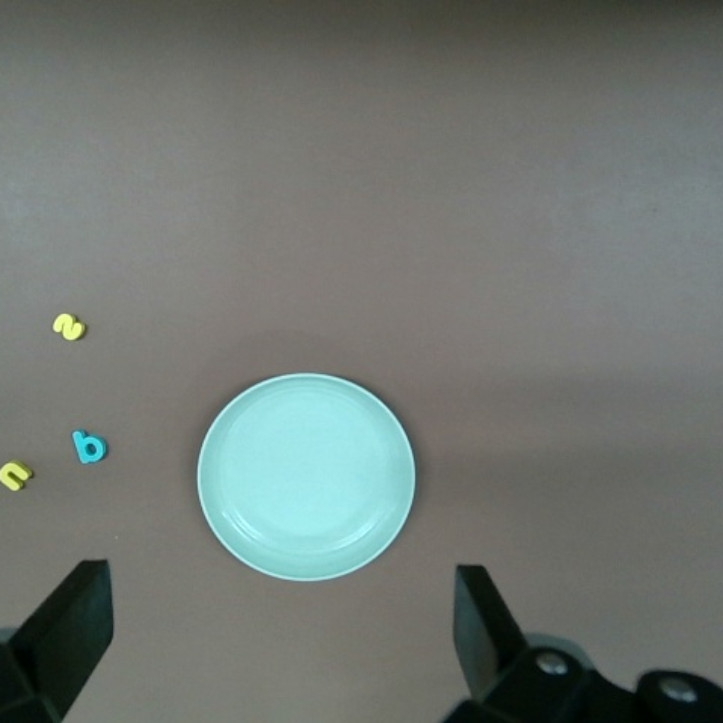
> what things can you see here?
there's a pale turquoise plate, two yellow letter shapes, a blue letter b and two black gripper fingers.
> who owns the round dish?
i can't tell who owns it from a photo.
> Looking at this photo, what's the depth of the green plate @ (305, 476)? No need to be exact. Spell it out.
Fifty-five centimetres
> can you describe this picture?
it's a view from above of a pale turquoise plate on a plain brownish-grey surface, with three small colourful letter shapes off to the left and black gripper fingers at the bottom corners.
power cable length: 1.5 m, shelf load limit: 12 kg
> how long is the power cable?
1.5 m
